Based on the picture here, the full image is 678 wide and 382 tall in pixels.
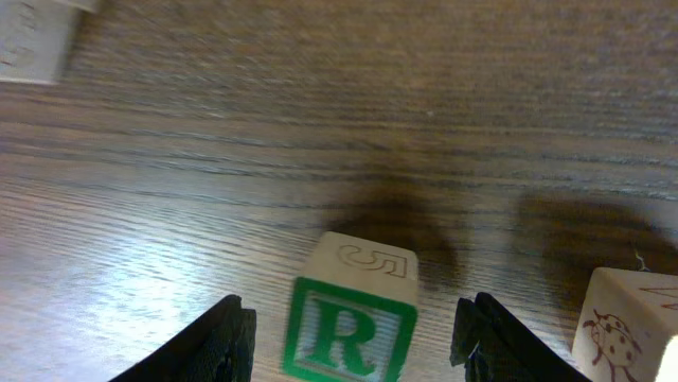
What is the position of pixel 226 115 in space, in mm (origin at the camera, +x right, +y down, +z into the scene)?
(-34, -23, 107)

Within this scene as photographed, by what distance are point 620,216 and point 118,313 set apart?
17.5 centimetres

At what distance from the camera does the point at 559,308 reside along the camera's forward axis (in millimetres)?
101

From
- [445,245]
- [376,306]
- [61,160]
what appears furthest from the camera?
[61,160]

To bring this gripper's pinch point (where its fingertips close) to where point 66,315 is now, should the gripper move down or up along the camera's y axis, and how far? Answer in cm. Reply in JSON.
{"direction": "down", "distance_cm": 1.8}

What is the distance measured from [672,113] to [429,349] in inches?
3.64

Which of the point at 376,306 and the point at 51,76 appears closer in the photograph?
the point at 376,306

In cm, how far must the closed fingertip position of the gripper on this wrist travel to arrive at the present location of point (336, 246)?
1.9

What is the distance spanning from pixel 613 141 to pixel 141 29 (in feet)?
0.455

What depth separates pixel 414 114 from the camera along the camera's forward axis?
0.315 feet

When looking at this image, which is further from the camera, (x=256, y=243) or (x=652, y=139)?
(x=256, y=243)

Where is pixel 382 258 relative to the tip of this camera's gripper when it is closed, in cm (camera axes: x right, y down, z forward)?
(1.3, -1.6, 0.2)

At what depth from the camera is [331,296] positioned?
0.081 meters

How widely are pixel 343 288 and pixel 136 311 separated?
0.100m

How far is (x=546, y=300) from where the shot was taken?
0.101m

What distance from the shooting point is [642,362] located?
0.244 ft

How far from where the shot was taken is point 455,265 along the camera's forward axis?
10.4 centimetres

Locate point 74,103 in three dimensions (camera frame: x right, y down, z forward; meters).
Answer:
(-0.090, -0.030, 0.118)

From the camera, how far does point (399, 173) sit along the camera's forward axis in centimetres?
10.1

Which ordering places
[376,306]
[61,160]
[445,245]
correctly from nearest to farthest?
[376,306] < [445,245] < [61,160]

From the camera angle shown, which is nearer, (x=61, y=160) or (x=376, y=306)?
(x=376, y=306)

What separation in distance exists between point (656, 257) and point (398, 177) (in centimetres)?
7.2

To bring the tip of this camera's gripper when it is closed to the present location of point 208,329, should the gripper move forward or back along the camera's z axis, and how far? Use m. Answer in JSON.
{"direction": "back", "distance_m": 0.023}

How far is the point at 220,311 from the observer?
0.080 meters

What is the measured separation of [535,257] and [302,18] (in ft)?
0.312

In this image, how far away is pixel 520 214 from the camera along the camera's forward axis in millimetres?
97

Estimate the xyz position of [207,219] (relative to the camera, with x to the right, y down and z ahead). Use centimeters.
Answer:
(-4.4, 1.0, 11.8)
